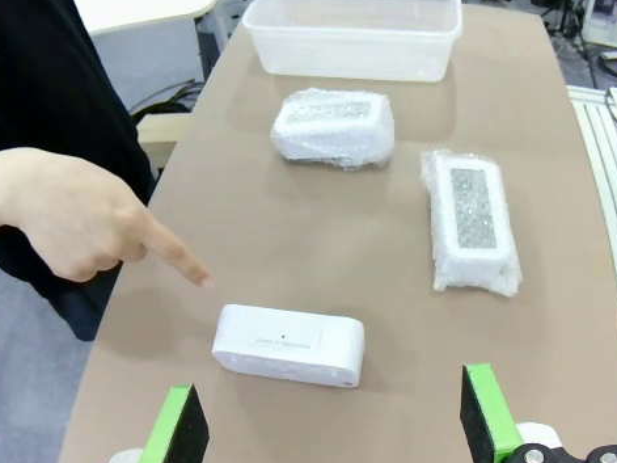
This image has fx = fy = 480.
Please tell me the depth of the point at [591, 96] as seen from the camera. Roughly is fine.
=> 34 in
Between the point at [177, 383] and the point at [16, 9], how far is it? Roughly is fine.
=> 18 in
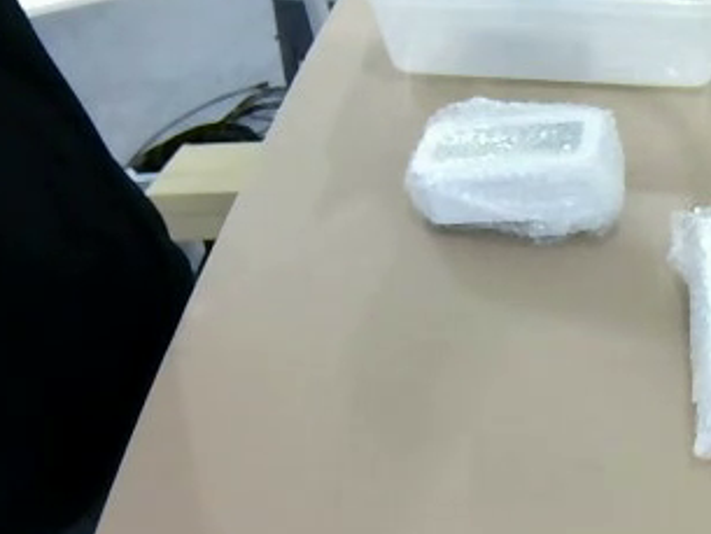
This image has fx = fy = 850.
Please tell me the depth of the point at [493, 106] as seen from the camera. Roughly is fine.
=> 25 in
Between the point at [493, 106] and the point at [196, 103], how far is it? Roughly is fine.
=> 77 in
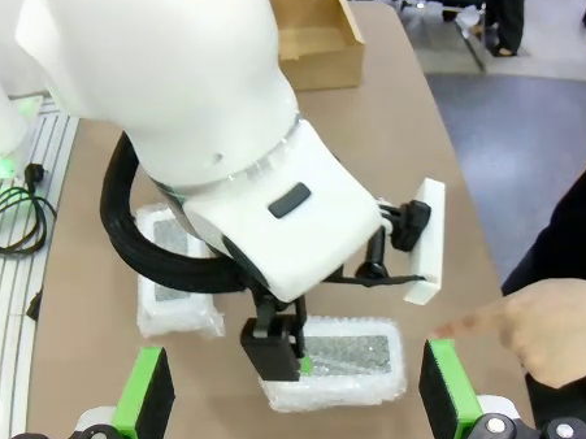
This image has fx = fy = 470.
Please tell me the depth of the point at [370, 399] as seen from the camera. Roughly is fine.
=> 18 in
Between the point at [20, 153] and the point at [432, 278], how far is it? Roughly is fine.
=> 35 in
